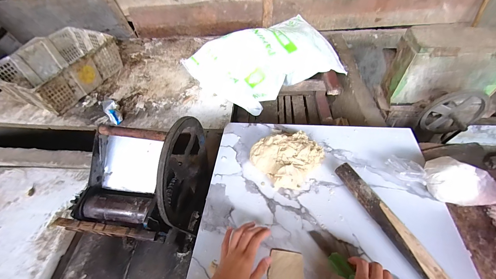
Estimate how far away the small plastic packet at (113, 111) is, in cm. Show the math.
Opposite edges: (104, 100), (120, 122)
Real size ~ 12.1 cm
Size in the image = sqrt((120 - 104)**2 + (122 - 100)**2) = 27 px
Focal length ~ 230 px
Depth = focal length * real size / size in the image = 230 * 12.1 / 27 = 103.1 cm
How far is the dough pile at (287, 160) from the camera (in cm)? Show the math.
Opposite edges: (256, 142), (304, 183)
Real size ~ 14.9 cm
Size in the image = sqrt((304 - 256)**2 + (183 - 142)**2) = 63 px
Depth = focal length * real size / size in the image = 230 * 14.9 / 63 = 54.4 cm
